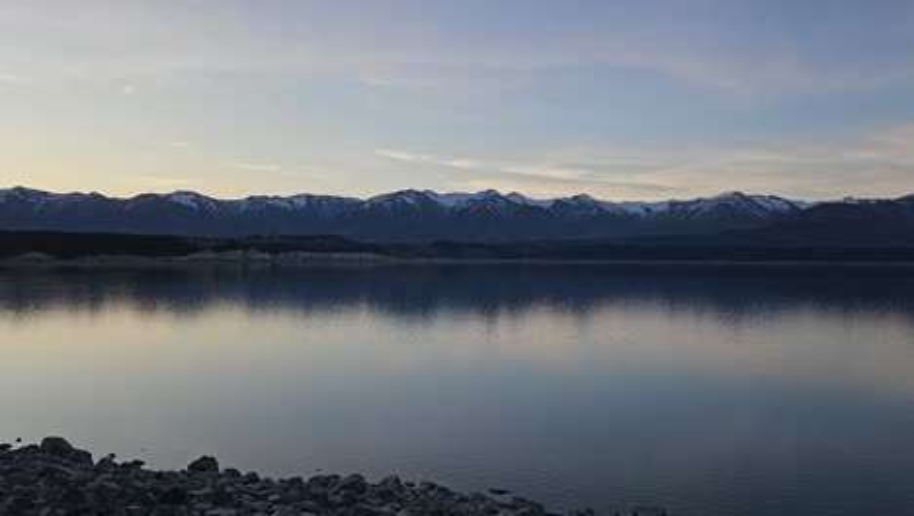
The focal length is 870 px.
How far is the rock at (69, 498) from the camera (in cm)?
1013.3
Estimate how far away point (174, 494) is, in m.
10.73
